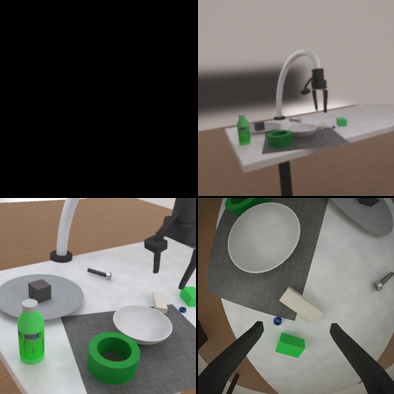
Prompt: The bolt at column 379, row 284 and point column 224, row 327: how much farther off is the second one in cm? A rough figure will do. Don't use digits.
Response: One hundred one centimetres

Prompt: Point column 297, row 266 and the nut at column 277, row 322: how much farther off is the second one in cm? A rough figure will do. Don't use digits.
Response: Four centimetres

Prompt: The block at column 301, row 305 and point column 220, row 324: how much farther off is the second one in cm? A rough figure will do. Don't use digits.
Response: Ninety-seven centimetres

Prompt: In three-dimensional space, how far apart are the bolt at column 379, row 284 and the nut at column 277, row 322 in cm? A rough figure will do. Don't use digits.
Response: Twenty-eight centimetres

